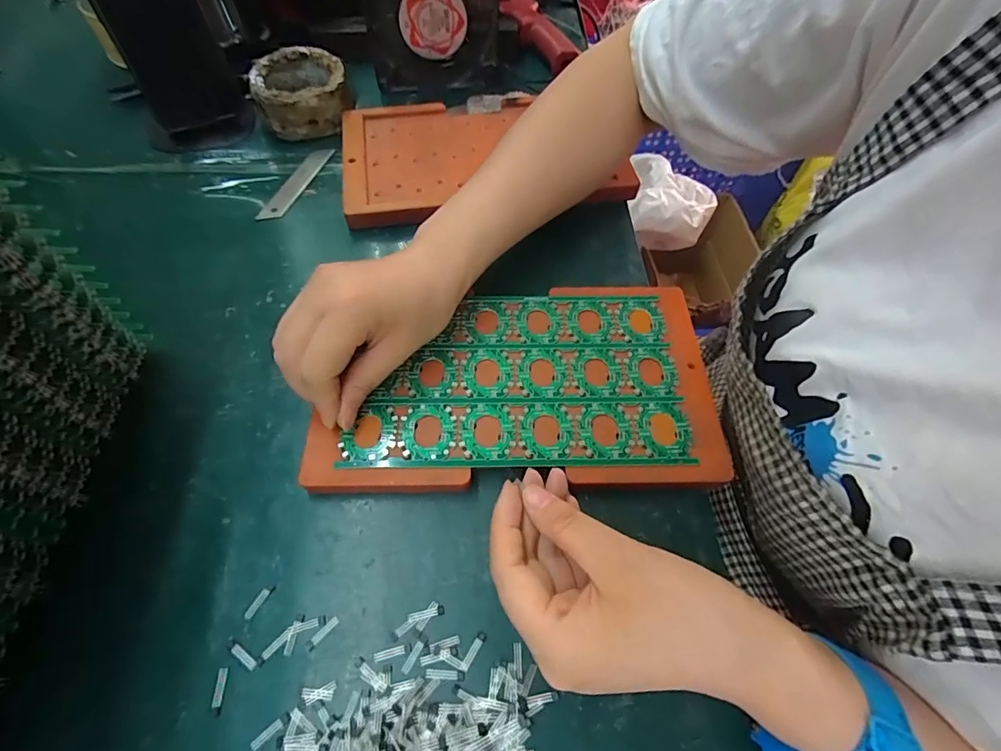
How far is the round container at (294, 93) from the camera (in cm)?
42.5
